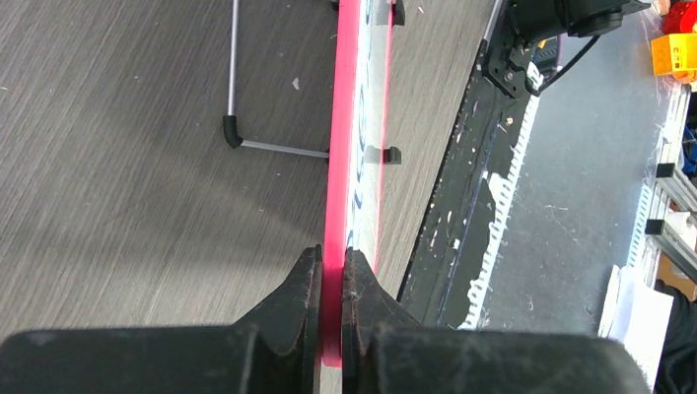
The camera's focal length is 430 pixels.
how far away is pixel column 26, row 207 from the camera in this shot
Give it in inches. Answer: 10.4 inches
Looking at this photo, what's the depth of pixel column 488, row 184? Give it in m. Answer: 0.525 metres
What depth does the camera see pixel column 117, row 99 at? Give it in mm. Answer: 297 millimetres
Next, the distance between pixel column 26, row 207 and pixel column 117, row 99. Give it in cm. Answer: 9.3 centimetres
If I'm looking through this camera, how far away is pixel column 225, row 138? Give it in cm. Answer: 34.1 centimetres
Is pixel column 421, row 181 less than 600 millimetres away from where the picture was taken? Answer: Yes
